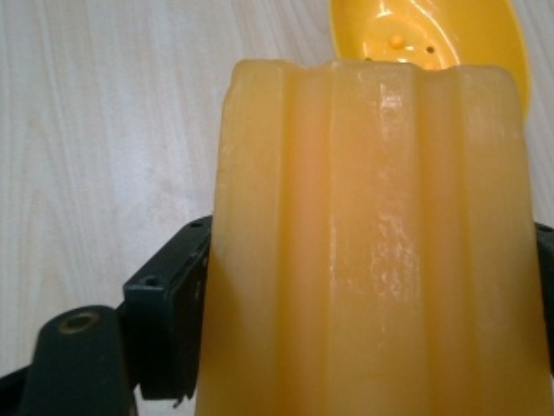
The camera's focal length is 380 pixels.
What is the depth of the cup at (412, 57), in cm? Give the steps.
Physical size ~ 9.5 cm
Endpoints: (338, 57), (525, 57)
Size in pixels = 525 - 338 = 187 px
Depth = focal length * physical size / size in pixels = 380 * 9.5 / 187 = 19.3 cm
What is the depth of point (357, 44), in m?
0.20
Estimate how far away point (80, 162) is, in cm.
19.9
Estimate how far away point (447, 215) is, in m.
0.08
